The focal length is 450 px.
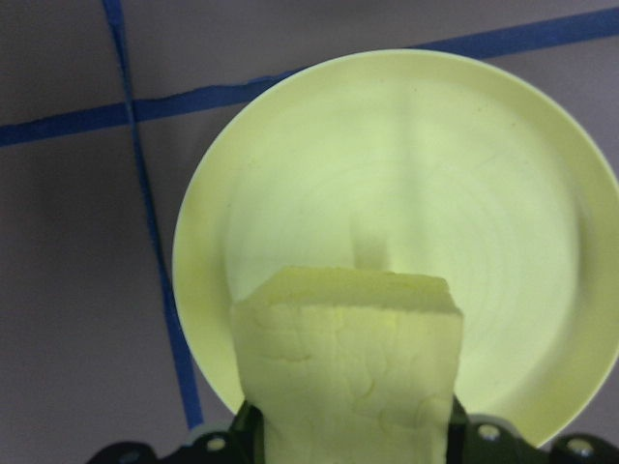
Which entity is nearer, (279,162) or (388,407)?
(388,407)

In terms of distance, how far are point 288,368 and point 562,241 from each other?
0.132m

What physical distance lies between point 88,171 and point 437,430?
0.647 feet

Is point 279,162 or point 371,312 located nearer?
point 371,312

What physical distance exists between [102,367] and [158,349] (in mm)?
37

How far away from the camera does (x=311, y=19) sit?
0.191m

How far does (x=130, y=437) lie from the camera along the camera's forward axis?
255mm

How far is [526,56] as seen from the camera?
0.592 ft

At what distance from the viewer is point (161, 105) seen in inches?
8.28

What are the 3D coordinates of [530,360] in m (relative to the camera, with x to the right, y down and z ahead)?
(0.097, 0.058, 0.200)

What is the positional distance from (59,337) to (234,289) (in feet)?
0.369

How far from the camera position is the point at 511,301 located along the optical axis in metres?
0.197

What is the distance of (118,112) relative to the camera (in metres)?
0.214

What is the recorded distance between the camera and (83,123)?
0.717 feet

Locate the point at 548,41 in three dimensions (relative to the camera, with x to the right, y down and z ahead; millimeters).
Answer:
(94, -76, 178)

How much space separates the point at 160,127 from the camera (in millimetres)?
213

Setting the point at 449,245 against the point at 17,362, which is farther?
the point at 17,362

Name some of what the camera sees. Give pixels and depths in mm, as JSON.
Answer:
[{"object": "yellow foam block", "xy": [348, 367], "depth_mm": 123}, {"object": "round yellow plate", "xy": [417, 184], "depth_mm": 194}]
